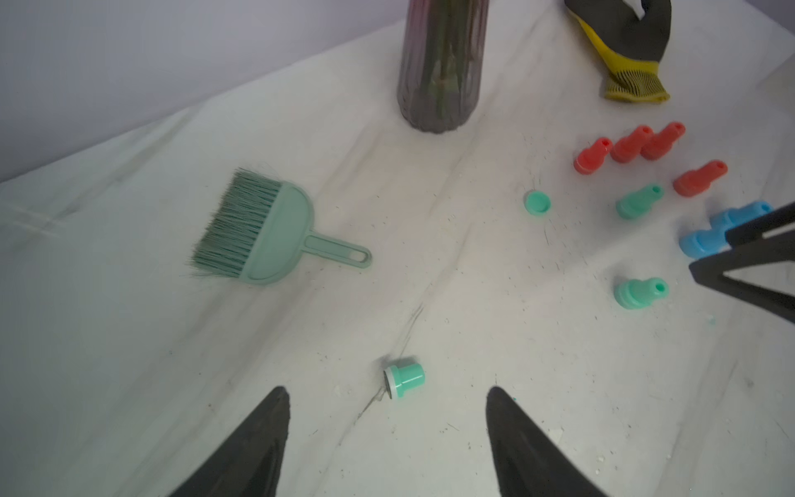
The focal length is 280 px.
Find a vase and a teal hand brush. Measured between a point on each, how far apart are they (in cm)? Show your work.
Vase: pixel (445, 25), depth ≈ 26.1 cm
Teal hand brush: pixel (255, 240), depth ≈ 31.7 cm
Gap in the image plane ≈ 27.8 cm
Depth gap = 31.7 - 26.1 = 5.6 cm
Total distance = √(gap in the image plane² + depth gap²) = √(27.8² + 5.6²) = 28.4 cm
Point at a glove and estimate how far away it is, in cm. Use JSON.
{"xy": [630, 40], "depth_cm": 38.3}
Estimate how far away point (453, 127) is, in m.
0.36
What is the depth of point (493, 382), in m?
0.27
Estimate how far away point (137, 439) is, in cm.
26.3
